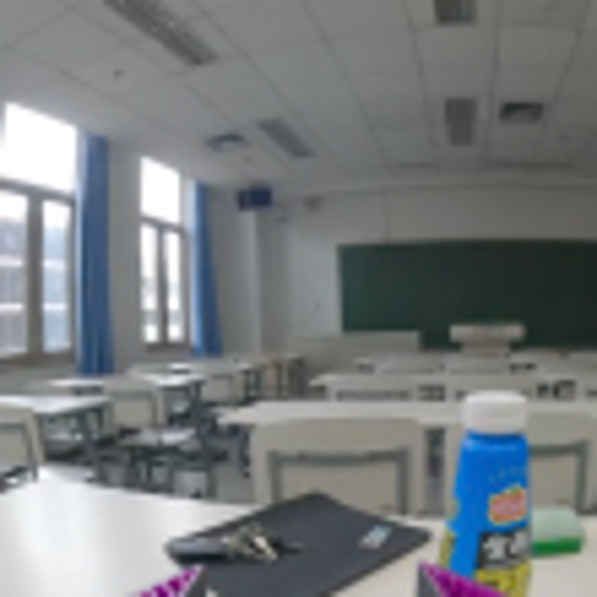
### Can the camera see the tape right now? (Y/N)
N.

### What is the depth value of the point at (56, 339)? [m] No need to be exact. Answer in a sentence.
The distance between the lens and the point at (56, 339) is 3.8 metres.

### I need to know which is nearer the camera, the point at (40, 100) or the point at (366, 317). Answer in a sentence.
Looking at the point at (40, 100) and the point at (366, 317), the camera sits closer to the point at (40, 100).

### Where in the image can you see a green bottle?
I don't see a green bottle.

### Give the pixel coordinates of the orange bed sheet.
I don't see any orange bed sheet in this image.

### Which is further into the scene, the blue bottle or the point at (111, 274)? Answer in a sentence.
Measured from the camera, the farther of the blue bottle and the point at (111, 274) is the point at (111, 274).

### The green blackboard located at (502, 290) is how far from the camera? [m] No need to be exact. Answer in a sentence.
Relative to the camera, the green blackboard located at (502, 290) sits at a depth of 5.7 metres.

